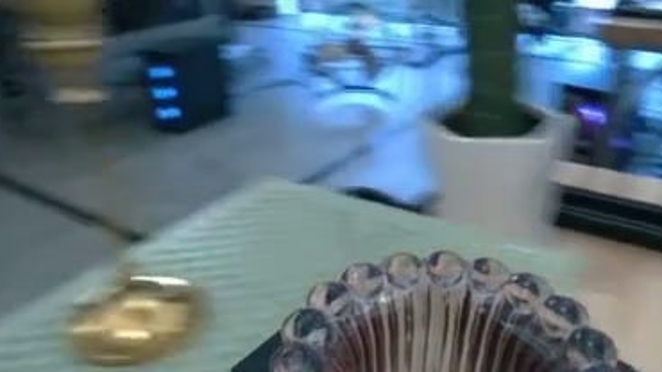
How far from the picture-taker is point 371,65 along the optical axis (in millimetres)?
4395

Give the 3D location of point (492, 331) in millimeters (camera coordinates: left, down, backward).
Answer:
(-25, 22, -87)

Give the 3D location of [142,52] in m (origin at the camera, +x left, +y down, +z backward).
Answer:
(1.144, -0.807, -3.659)

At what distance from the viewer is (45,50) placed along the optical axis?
237 mm

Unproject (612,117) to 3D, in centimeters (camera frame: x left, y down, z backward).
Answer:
(-92.4, -22.6, -186.2)

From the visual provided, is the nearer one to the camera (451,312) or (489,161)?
(451,312)

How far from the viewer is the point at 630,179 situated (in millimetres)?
772

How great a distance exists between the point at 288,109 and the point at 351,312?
13.421 feet

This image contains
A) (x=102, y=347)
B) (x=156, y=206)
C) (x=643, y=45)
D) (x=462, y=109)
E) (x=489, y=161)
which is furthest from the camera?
(x=156, y=206)

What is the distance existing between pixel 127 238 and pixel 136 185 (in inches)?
23.63

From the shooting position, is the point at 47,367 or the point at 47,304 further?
the point at 47,304

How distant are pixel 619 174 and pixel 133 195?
8.596 ft

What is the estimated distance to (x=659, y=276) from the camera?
1.860 feet

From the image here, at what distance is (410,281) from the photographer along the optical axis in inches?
3.47

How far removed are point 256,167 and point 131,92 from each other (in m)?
1.713

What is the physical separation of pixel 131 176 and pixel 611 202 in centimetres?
291.6

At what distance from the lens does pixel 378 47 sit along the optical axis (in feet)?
14.528

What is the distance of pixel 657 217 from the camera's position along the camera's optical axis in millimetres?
639

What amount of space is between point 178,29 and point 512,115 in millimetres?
4093

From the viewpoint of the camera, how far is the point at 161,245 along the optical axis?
37.5 centimetres

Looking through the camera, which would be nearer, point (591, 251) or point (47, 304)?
point (47, 304)

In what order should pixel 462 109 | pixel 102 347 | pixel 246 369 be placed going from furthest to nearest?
pixel 462 109
pixel 102 347
pixel 246 369

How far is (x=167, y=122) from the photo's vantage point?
382.0 centimetres
